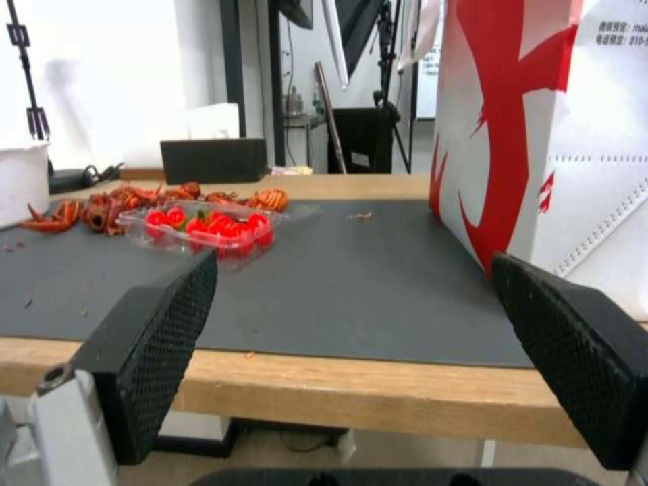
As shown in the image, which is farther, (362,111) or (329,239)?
(362,111)

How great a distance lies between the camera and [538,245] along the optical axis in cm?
23.8

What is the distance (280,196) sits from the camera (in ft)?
1.69

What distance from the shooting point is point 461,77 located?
0.34 metres

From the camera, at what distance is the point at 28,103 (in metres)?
0.88

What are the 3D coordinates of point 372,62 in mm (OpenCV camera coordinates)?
(378, -1112, 2641)

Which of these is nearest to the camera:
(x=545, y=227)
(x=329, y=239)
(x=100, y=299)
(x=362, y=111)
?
(x=545, y=227)

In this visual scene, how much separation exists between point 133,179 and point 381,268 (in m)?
0.77

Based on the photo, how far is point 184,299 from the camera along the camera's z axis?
0.09 m

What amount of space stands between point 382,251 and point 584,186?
0.20 metres

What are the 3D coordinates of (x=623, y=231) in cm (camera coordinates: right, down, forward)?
(21.5, -0.8, 23.5)

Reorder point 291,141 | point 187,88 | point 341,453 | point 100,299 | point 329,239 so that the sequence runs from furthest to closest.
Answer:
point 291,141 > point 341,453 > point 187,88 > point 329,239 > point 100,299

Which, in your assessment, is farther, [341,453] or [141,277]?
[341,453]

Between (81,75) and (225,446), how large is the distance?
3.133 ft

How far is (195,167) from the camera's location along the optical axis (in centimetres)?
76.9

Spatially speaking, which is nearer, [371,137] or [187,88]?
[187,88]

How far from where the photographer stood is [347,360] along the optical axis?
22.5cm

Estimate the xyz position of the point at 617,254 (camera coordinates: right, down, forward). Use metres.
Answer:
(0.214, 0.004, 0.238)

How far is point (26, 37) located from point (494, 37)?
0.99 meters

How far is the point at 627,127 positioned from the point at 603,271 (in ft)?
0.25

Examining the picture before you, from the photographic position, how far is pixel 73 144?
90.1 centimetres

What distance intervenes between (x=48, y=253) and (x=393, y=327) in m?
0.44

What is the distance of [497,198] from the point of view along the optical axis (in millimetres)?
283
